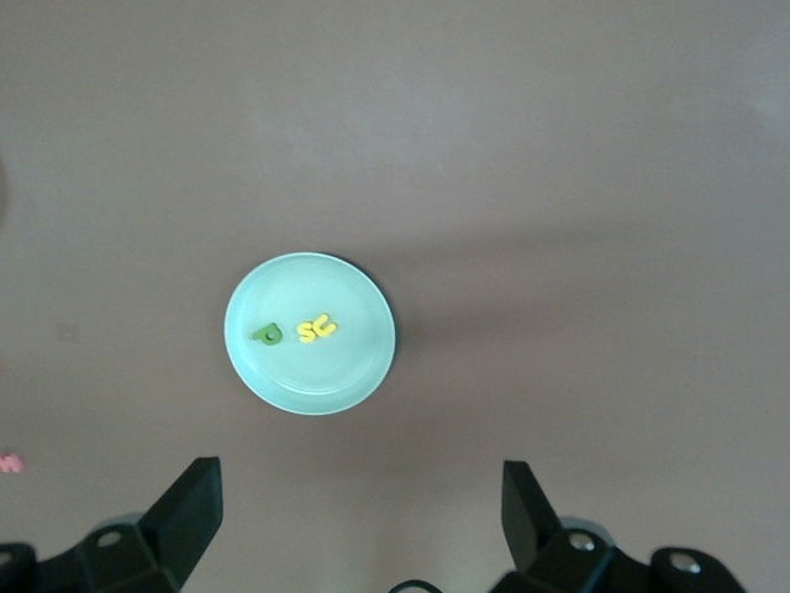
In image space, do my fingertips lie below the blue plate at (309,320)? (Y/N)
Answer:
Y.
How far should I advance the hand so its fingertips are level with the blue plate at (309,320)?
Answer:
Around 16.2 inches forward.
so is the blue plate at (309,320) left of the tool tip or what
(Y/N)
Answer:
Y.
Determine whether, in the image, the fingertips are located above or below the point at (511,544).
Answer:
The fingertips appear above the point at (511,544) in the image.
